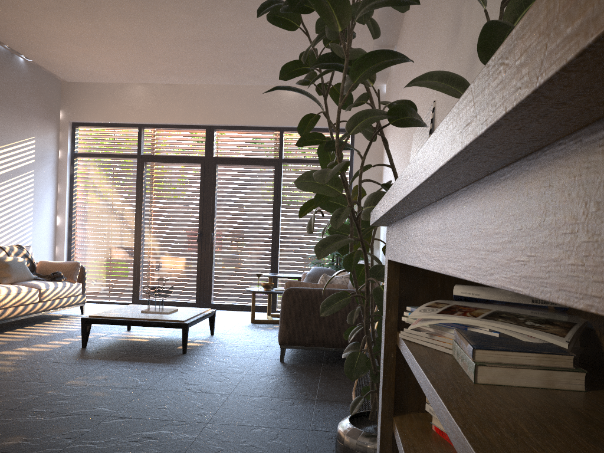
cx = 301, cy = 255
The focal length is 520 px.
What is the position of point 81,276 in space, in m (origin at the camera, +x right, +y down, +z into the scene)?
(-3.00, 0.29, 7.12)

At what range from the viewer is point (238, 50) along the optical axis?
638cm

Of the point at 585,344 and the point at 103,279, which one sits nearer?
the point at 585,344

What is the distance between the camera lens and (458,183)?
1.66 ft

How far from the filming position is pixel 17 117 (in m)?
7.28

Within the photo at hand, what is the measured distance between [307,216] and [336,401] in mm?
4899

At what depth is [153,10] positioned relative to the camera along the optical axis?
5.38m

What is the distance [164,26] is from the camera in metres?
5.77

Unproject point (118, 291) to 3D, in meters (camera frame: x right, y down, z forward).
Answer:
(-2.99, 0.59, 8.49)

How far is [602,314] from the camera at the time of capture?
241mm

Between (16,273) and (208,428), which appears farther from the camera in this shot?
(16,273)

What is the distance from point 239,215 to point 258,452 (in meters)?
5.93

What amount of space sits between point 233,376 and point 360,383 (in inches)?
45.9

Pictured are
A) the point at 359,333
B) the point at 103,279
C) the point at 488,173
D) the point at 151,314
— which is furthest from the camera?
the point at 103,279

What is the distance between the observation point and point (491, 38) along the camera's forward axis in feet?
4.01

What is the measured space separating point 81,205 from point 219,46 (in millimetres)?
3842

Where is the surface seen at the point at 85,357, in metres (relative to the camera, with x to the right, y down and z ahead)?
(-1.91, 0.90, 4.61)

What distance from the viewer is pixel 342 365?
4730mm

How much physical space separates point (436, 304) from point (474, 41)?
1.60 meters

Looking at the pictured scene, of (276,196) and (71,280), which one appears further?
(276,196)

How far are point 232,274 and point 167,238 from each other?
1.21 m

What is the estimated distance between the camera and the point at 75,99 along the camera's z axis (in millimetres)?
8325

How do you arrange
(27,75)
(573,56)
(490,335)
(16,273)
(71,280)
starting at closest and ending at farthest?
(573,56), (490,335), (16,273), (71,280), (27,75)
